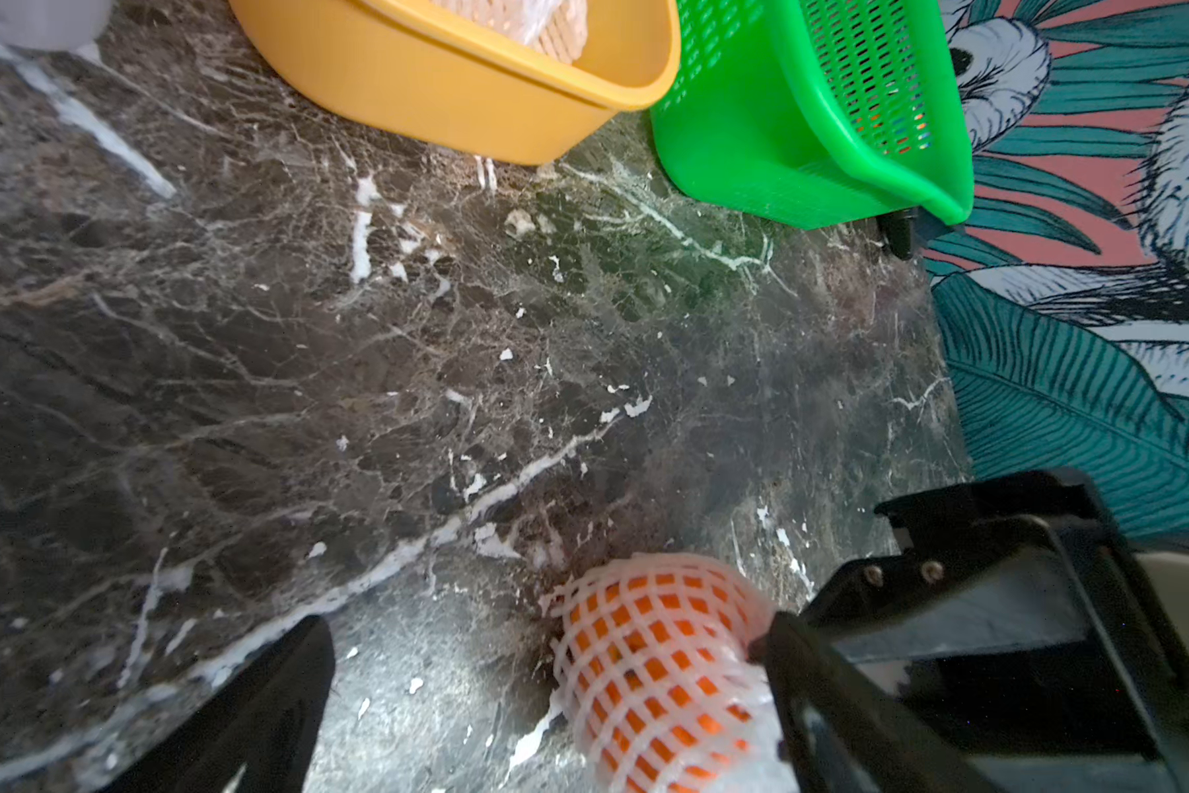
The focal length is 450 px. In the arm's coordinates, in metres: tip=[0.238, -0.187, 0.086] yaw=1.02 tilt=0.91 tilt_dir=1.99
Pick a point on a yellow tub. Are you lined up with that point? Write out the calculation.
Yellow tub: pixel (403, 67)
Where the gripper would land if it went straight down: (420, 586)
Gap right in the image ≈ -0.032 m
Gap up in the image ≈ 0.140 m
Image right, in the arm's axes = (cos(yaw), sin(yaw)) = (cos(1.02), sin(1.02)) = (0.523, 0.852)
Image up, in the arm's axes = (-sin(yaw), cos(yaw)) = (-0.852, 0.523)
Move = gap right · image right + gap up · image up = -0.032 · (0.523, 0.852) + 0.140 · (-0.852, 0.523) = (-0.136, 0.046) m
New position = tip + move = (0.238, -0.187) + (-0.136, 0.046) = (0.102, -0.141) m
Length of the move = √((-0.136)² + 0.046²) = 0.144 m
Lined up (within 0.02 m)? 0.144 ≥ 0.02, so no
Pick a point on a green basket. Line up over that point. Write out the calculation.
Green basket: pixel (808, 119)
Where the gripper would land if it went straight down: (420, 586)
Gap right in the image ≈ 0.114 m
Gap up in the image ≈ 0.165 m
Image right, in the arm's axes = (cos(yaw), sin(yaw)) = (cos(1.02), sin(1.02)) = (0.523, 0.852)
Image up, in the arm's axes = (-sin(yaw), cos(yaw)) = (-0.852, 0.523)
Move = gap right · image right + gap up · image up = 0.114 · (0.523, 0.852) + 0.165 · (-0.852, 0.523) = (-0.081, 0.183) m
New position = tip + move = (0.238, -0.187) + (-0.081, 0.183) = (0.157, -0.004) m
Length of the move = √((-0.081)² + 0.183²) = 0.200 m
Lined up before moving (within 0.02 m)? 0.200 ≥ 0.02, so no
